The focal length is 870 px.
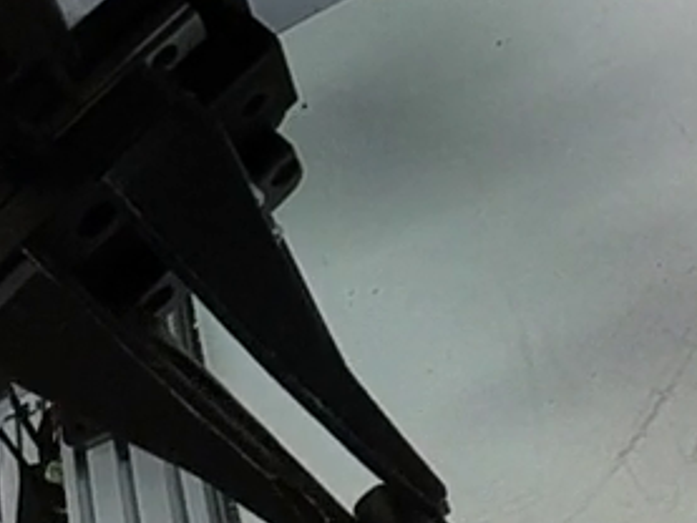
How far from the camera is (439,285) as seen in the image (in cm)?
44.9

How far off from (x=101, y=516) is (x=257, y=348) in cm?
35.3

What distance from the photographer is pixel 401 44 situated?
54.6 centimetres

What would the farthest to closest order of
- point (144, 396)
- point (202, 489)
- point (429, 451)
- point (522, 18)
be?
1. point (522, 18)
2. point (202, 489)
3. point (429, 451)
4. point (144, 396)

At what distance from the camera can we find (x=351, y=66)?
0.556 metres

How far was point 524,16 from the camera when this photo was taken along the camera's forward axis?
51.4cm

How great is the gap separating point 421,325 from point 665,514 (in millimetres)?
157

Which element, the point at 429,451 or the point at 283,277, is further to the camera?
the point at 429,451

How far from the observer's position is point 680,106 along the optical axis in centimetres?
43.6

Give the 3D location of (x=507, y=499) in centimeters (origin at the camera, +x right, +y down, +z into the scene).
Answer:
(7.0, 10.9, 38.0)

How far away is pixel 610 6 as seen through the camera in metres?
0.489

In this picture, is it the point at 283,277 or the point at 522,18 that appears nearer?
the point at 283,277

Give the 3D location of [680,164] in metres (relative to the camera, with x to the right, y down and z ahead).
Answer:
(0.170, -0.048, 0.421)

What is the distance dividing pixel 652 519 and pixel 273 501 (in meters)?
0.260

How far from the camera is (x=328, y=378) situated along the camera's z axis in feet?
0.472

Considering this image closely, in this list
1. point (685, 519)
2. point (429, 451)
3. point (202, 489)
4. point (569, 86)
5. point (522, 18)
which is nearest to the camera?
point (685, 519)

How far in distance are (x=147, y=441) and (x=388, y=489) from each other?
1.63 inches

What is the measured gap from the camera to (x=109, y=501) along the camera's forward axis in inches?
17.82

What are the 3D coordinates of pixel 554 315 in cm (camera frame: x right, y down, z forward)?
(10.0, 2.7, 41.3)

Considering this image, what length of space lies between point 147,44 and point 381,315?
313 millimetres

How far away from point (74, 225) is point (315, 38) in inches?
18.27

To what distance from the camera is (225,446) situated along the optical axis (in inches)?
5.49

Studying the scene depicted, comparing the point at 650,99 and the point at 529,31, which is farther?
the point at 529,31
